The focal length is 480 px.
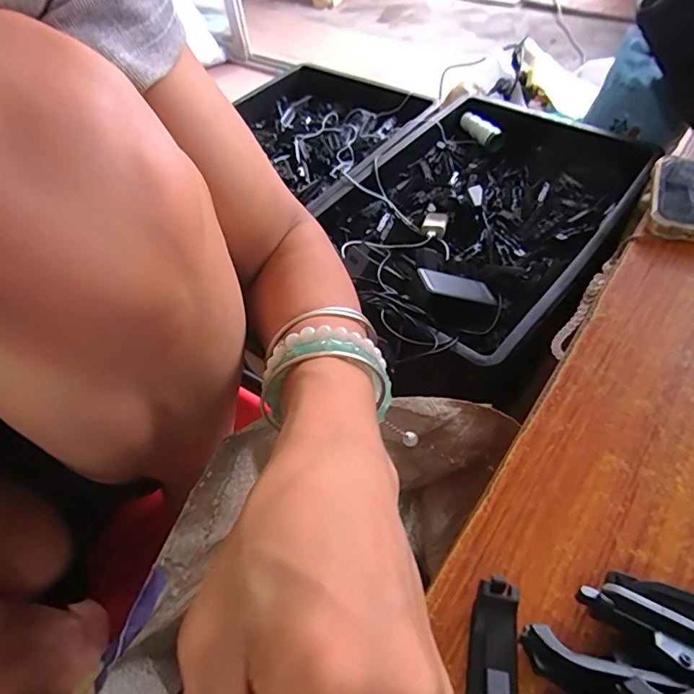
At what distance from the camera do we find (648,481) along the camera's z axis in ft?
0.754

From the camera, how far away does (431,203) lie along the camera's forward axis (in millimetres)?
875

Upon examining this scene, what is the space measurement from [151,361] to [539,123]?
0.975 m

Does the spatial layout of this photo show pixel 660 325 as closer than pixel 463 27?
Yes

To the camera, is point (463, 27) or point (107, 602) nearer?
point (107, 602)

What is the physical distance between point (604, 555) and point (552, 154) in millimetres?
906

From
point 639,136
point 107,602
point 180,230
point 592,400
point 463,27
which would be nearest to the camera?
point 180,230

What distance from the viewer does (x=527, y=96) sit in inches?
44.87

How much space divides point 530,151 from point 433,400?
2.740ft

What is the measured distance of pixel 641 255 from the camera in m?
0.317

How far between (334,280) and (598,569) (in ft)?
0.606

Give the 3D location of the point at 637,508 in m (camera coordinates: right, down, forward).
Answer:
(0.133, 0.074, 0.222)

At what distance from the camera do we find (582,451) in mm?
241

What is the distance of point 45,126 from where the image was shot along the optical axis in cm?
12.9

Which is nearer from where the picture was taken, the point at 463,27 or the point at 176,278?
the point at 176,278

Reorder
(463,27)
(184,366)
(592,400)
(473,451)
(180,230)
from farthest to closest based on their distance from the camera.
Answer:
(463,27) → (473,451) → (592,400) → (184,366) → (180,230)

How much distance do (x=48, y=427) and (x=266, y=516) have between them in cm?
10.9

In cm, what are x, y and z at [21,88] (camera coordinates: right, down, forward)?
(-8.6, -6.9, 12.8)

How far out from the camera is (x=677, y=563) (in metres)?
0.209

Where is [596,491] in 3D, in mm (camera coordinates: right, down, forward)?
(118, 68, 229)

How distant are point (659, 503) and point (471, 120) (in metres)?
0.957

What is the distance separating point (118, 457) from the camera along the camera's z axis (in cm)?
22.2

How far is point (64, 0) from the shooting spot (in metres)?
0.161
